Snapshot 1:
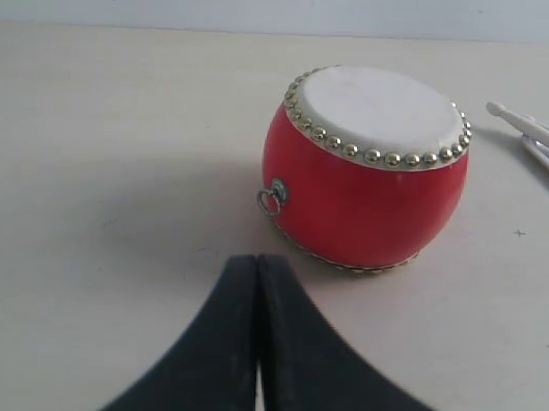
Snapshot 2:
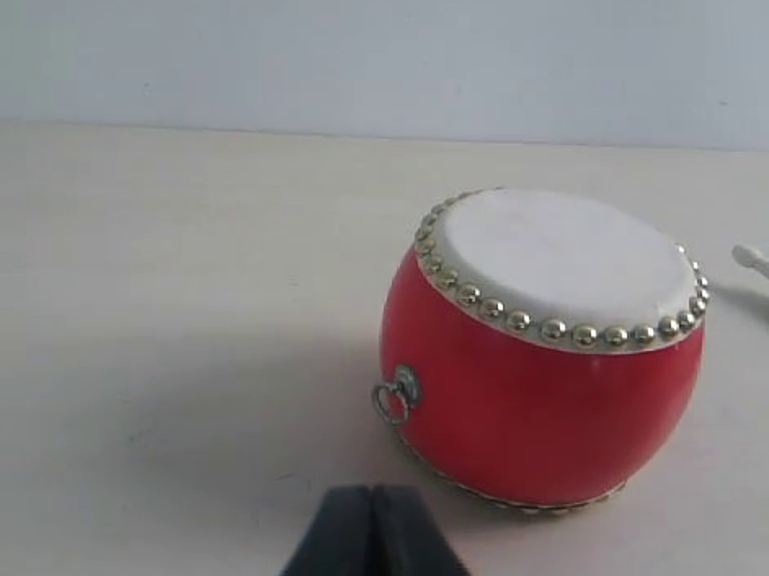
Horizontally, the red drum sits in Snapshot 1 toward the right.
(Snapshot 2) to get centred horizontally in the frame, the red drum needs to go left.
